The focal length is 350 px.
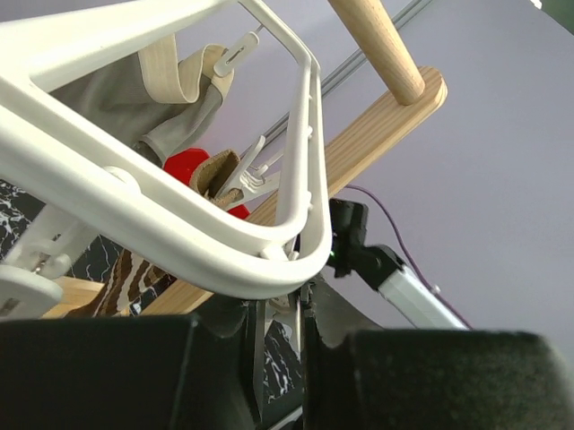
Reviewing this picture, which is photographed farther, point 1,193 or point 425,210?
point 425,210

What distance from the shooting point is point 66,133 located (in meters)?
0.077

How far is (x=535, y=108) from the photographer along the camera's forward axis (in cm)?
78.3

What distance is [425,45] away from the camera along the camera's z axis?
925 mm

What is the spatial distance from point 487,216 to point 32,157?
89.8cm

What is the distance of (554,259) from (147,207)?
35.10 inches

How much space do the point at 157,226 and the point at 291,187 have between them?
70mm

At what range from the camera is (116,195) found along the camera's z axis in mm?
75

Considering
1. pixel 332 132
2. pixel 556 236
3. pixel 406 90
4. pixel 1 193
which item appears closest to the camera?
pixel 406 90

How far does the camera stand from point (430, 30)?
92.4 centimetres

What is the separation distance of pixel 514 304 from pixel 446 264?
159mm

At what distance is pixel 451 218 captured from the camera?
2.767 ft

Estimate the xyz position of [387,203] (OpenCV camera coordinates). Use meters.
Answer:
(0.261, -0.038, 0.926)

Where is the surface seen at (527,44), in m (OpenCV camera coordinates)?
(0.559, -0.407, 0.808)

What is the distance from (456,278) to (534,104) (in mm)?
433

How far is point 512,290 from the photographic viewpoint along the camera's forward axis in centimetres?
76.3

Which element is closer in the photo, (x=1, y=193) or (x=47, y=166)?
(x=47, y=166)

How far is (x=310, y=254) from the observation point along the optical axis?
4.41 inches

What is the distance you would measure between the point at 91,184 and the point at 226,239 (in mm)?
35

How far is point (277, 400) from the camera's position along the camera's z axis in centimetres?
77.2

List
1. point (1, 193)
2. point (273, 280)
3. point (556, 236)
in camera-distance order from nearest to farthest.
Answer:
point (273, 280) → point (1, 193) → point (556, 236)

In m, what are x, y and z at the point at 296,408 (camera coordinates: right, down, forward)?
(0.019, 0.441, 0.807)

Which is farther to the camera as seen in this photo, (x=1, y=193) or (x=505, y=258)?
(x=505, y=258)
